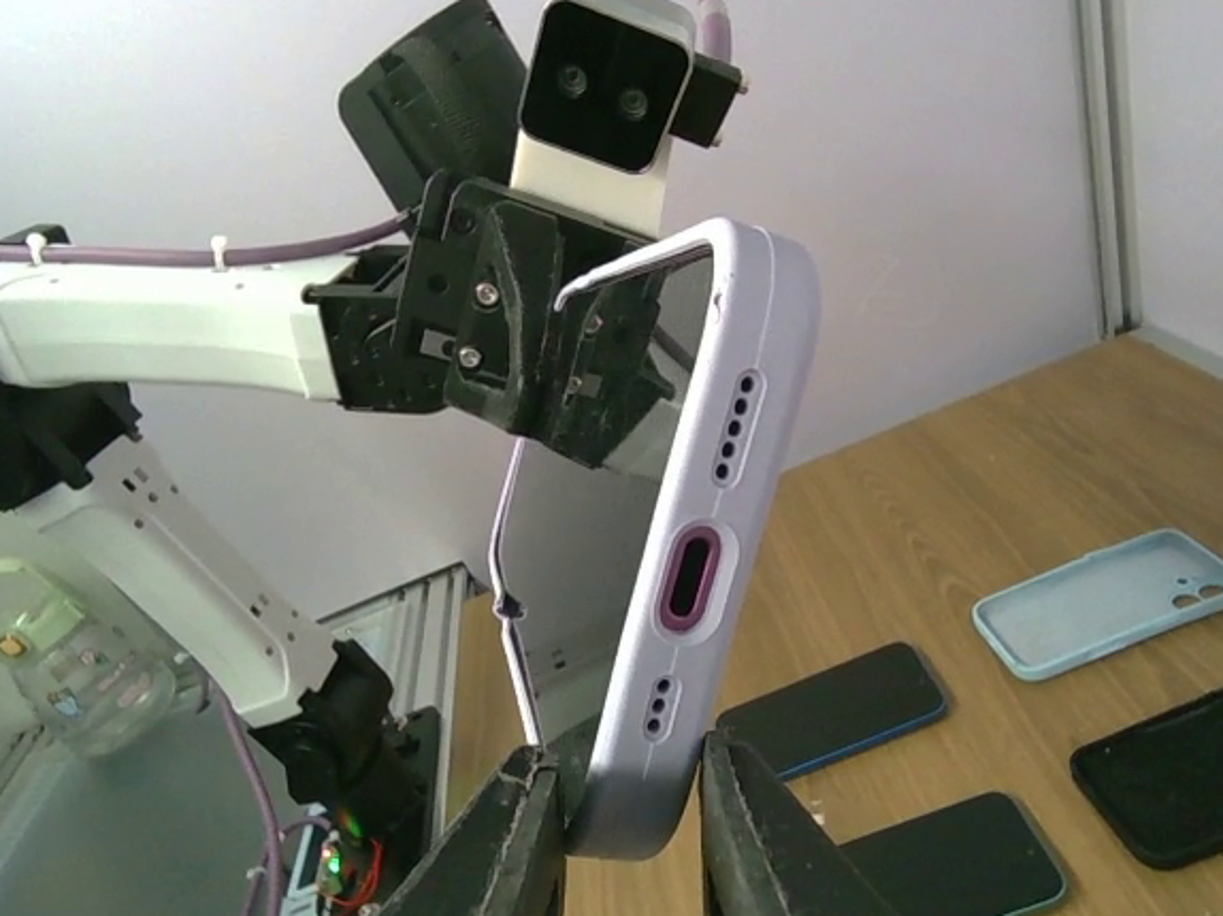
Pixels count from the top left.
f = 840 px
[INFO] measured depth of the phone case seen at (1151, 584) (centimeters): 54
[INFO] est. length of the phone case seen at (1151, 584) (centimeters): 16
